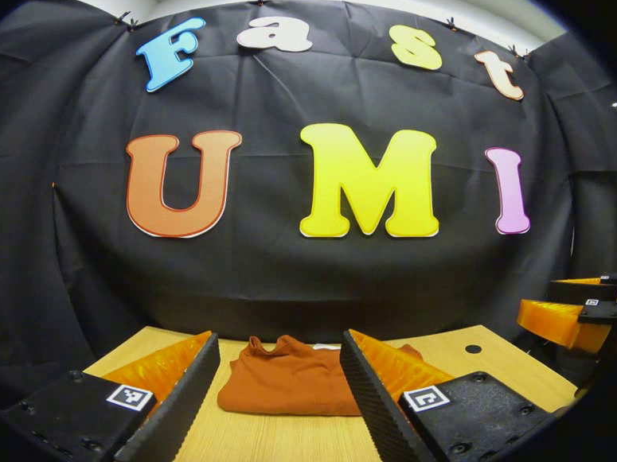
Now find how far point (245, 225) is from the rust-orange garment at (289, 386). (Unit: centimetres) Tell me briefly. Answer: Around 42.5 cm.
i need the depth for the rust-orange garment at (289, 386)
(Unit: centimetres) Tell me briefly. Answer: 38.7 cm, roughly.
How far does the camera sit from point (329, 397)? (Unit: centimetres) Answer in a sentence. Answer: The depth is 35.0 cm.
what depth is point (263, 308) at
(Unit: centimetres) Tell me briefly. Answer: 63.8 cm.
Please tell me the depth of point (396, 110) as seen from the camera. (Unit: centimetres) Tell me briefly. Answer: 63.1 cm.
Does point (341, 136) sit beyond the 50 cm mark from the camera? Write 1 for yes and 0 for no. Answer: 1
